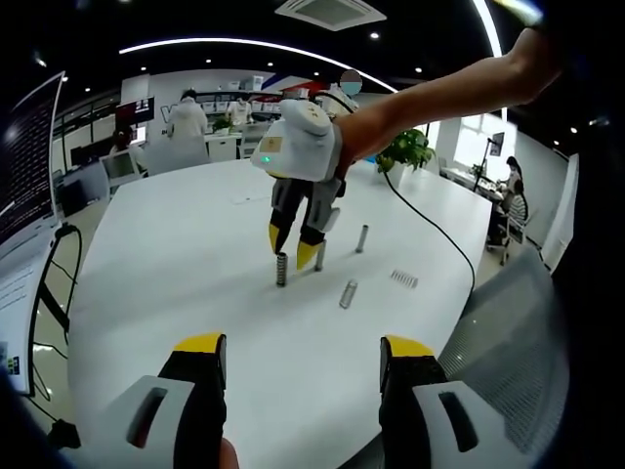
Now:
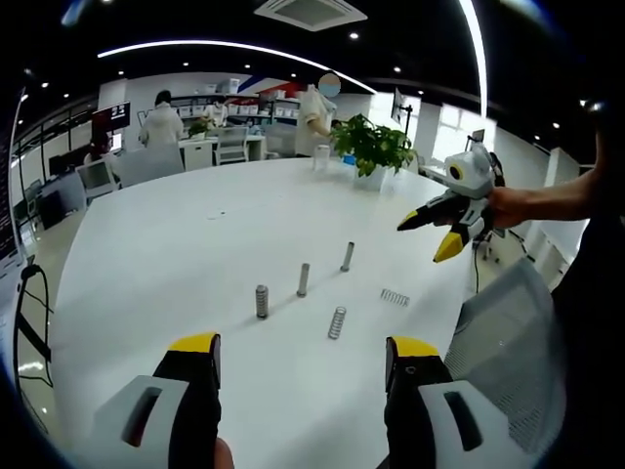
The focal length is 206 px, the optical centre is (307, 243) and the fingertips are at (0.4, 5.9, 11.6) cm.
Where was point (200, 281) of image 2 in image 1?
[220, 258]
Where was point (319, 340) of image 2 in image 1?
[332, 311]
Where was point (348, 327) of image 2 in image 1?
[358, 299]
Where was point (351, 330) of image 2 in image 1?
[361, 302]
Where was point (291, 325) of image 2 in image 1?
[306, 294]
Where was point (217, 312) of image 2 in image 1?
[234, 285]
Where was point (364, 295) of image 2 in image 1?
[376, 273]
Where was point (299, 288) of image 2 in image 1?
[316, 263]
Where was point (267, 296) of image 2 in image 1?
[286, 265]
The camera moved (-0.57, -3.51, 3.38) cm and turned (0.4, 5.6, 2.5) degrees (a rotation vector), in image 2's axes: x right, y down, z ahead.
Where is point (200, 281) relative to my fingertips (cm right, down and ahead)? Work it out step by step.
In image 1: (220, 258)
Lens distortion: too large to triangulate
Estimated depth ≈ 31.1 cm
Right of the camera ≈ -17.9 cm
Down from the camera ≈ 6.5 cm
From the fingertips = (right, down, depth) - fingertips = (-17.9, 6.5, 31.1) - (0.4, 5.9, 11.6) = (-18.3, 0.6, 19.5) cm
Would closing now pinch that exact spot? no
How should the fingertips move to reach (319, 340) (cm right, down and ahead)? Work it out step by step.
In image 1: (332, 311)
Lens distortion: too large to triangulate
Estimated depth ≈ 25.2 cm
Right of the camera ≈ 1.7 cm
Down from the camera ≈ 12.9 cm
From the fingertips = (right, down, depth) - fingertips = (1.7, 12.9, 25.2) - (0.4, 5.9, 11.6) = (1.3, 7.0, 13.6) cm
Would closing now pinch that exact spot? no
